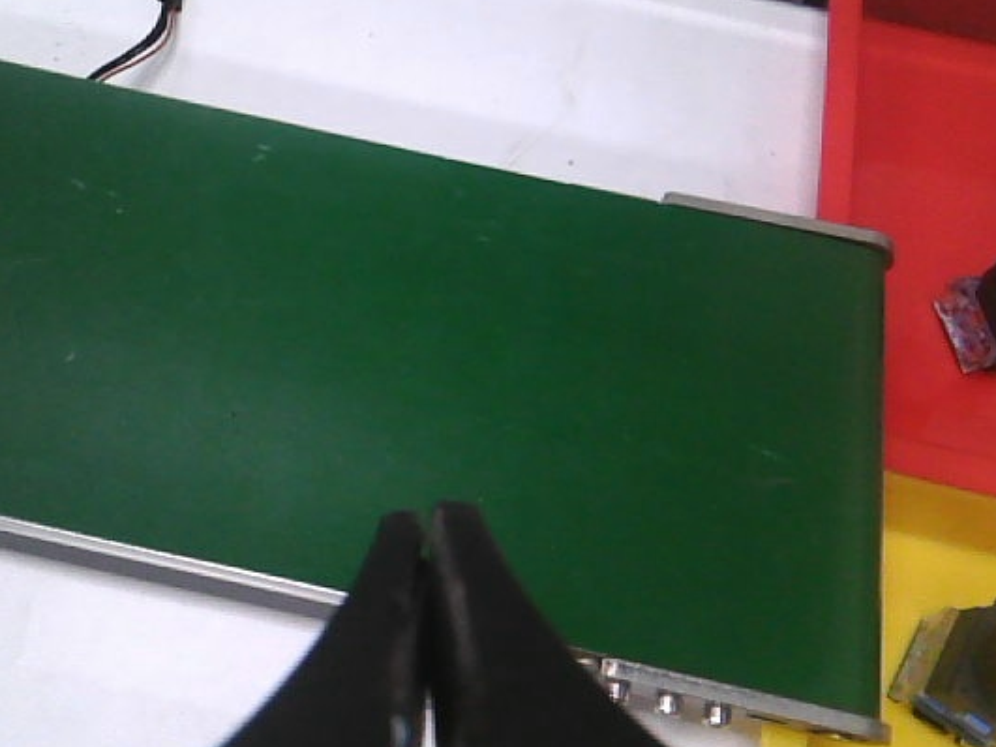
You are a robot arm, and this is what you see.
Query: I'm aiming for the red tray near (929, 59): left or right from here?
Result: Pretty sure it's right.
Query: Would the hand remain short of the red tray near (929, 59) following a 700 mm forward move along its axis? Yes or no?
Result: No
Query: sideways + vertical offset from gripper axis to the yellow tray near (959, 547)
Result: It's 188 mm right and 121 mm down in the gripper's frame.
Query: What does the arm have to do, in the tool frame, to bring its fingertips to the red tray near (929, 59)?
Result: Measured from the fingertips in the gripper's frame, the red tray near (929, 59) lies 227 mm right, 37 mm up and 350 mm forward.
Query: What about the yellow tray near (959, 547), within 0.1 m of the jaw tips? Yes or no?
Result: No
